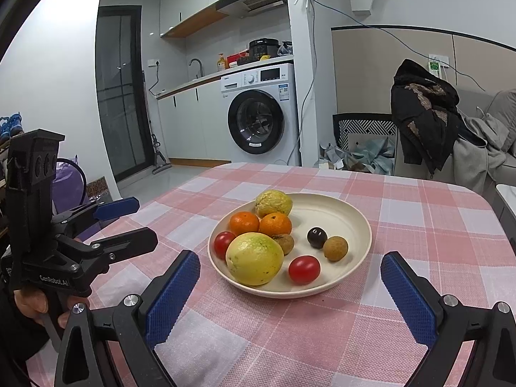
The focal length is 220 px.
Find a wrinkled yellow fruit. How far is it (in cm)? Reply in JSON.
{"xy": [273, 202], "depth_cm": 29.1}
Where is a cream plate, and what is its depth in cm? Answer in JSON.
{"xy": [338, 210], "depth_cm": 30.1}
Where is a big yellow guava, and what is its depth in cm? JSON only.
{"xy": [254, 258], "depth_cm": 18.7}
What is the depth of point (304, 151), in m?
1.496
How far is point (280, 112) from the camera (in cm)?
137.3
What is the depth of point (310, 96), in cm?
133.0
